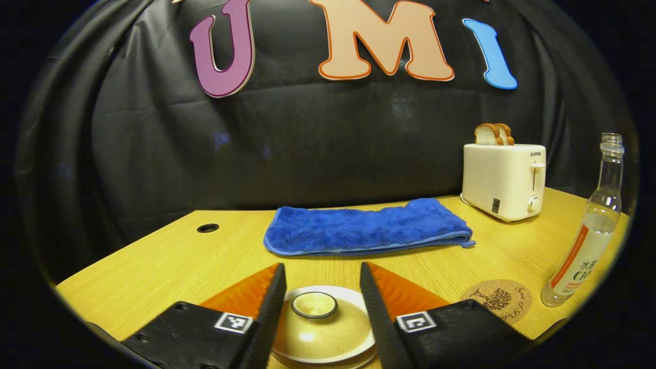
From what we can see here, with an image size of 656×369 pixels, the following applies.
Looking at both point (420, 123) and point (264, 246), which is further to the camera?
point (420, 123)

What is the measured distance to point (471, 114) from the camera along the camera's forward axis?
16.37 inches

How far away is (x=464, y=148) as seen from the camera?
441 mm

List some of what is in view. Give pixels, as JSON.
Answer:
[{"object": "cream ceramic teacup lid", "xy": [322, 327]}, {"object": "round brown cork coaster", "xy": [497, 299]}]

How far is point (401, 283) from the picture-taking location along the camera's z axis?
0.109m

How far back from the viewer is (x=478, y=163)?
1.241 ft

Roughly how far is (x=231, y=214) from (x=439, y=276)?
50.4 centimetres

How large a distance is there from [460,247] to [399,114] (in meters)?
0.334

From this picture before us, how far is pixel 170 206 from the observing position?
0.505m

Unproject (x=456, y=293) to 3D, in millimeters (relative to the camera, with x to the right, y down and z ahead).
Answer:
(138, 136, 168)

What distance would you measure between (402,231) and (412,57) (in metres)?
0.425

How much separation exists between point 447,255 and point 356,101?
0.377 m

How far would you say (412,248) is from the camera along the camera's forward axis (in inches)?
11.15

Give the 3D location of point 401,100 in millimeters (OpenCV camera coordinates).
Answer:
(164, -210, 418)

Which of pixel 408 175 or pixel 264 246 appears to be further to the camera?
pixel 408 175

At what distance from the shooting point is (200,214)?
1.699ft

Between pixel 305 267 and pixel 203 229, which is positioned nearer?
pixel 305 267

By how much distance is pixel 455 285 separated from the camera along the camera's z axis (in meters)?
0.184
